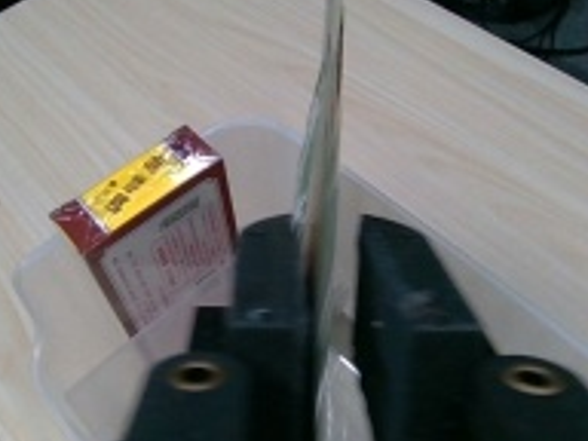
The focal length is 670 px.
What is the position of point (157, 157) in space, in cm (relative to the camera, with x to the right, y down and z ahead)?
(-4.8, -2.2, 23.2)

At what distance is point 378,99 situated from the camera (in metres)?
0.421

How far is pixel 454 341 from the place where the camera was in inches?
2.91

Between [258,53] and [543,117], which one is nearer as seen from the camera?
[543,117]

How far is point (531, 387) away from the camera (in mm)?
69

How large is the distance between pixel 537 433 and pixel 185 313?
23.7 centimetres

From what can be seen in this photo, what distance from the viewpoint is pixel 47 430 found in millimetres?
307

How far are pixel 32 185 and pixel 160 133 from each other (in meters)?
0.084

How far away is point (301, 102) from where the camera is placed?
42.3 cm

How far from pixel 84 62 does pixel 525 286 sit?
31.9 cm

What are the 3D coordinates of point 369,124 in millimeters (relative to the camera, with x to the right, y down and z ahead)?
(45, -59, 410)

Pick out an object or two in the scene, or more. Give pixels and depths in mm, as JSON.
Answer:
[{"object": "box", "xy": [151, 234], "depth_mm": 235}]

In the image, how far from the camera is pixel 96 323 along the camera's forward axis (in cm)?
28.9

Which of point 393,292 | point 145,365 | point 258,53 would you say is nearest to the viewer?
point 393,292

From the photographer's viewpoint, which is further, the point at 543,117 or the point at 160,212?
the point at 543,117

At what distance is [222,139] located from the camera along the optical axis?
0.297 m

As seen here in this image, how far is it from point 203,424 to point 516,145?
0.366 m

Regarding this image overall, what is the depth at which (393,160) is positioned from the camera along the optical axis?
15.45 inches
